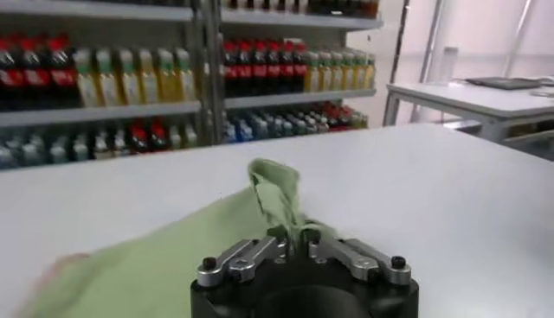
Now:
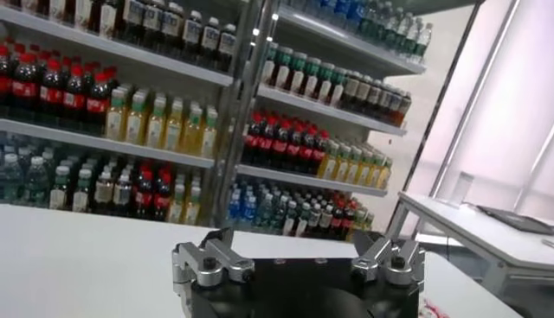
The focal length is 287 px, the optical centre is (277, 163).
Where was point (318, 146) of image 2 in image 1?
[298, 60]
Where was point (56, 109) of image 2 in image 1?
[25, 91]
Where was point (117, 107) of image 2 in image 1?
[84, 73]
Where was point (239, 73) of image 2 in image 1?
[196, 3]
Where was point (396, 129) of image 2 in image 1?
[373, 21]
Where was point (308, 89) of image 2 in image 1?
[273, 2]
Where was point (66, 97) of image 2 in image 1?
[28, 75]
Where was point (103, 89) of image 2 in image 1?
[63, 57]
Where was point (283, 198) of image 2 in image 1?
[277, 121]
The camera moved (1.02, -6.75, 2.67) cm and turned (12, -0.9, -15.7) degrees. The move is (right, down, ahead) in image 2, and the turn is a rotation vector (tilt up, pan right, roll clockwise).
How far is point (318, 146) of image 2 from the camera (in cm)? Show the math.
In image 1: (298, 60)
Lens distortion: small
With the camera's turn undone = (298, 60) rotated by (-12, 0.9, 15.7) degrees = (319, 133)
Disparity in y = 133 − 146 = -13 px
Pixels from centre = 133 − 163 = -30 px
Depth = (focal length × move down − pixels from centre × move ahead) ÷ disparity = (287 × (-6.75) − (-30) × 2.67) ÷ (-13) = (-1937.25 − (-80.1)) ÷ (-13) = -1857.15 ÷ (-13) = 142.9 cm
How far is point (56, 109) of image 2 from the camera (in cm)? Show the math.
In image 1: (25, 91)
Lens distortion: small
With the camera's turn undone = (25, 91) rotated by (-12, 0.9, 15.7) degrees = (64, 92)
Disparity in y = 92 − 109 = -17 px
Pixels from centre = 92 − 163 = -71 px
Depth = (focal length × move down − pixels from centre × move ahead) ÷ disparity = (287 × (-6.75) − (-71) × 2.67) ÷ (-17) = (-1937.25 − (-189.57)) ÷ (-17) = -1747.68 ÷ (-17) = 102.8 cm
